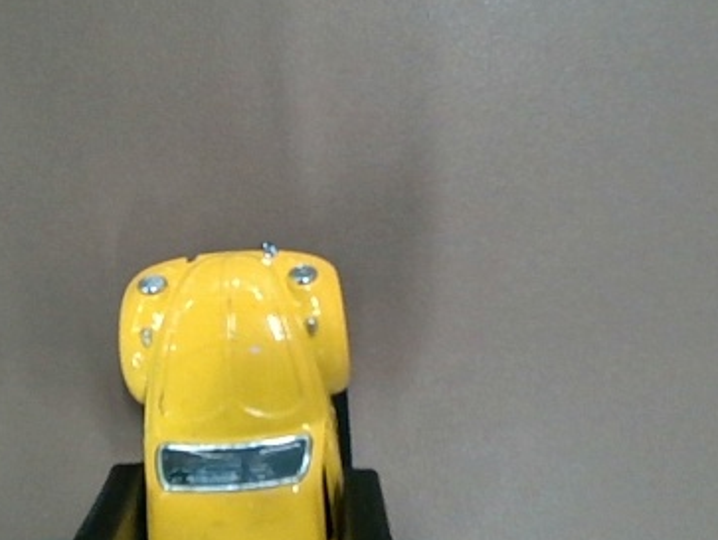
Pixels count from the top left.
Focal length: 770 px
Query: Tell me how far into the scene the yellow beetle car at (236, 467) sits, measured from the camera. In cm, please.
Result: 13.9 cm
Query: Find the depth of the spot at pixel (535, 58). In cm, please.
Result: 17.1 cm
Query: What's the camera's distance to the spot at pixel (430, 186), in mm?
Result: 173 mm
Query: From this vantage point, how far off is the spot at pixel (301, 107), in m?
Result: 0.169 m
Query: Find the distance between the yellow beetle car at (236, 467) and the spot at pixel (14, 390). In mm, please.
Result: 68 mm
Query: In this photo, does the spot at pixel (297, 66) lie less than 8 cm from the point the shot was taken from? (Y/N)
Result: N
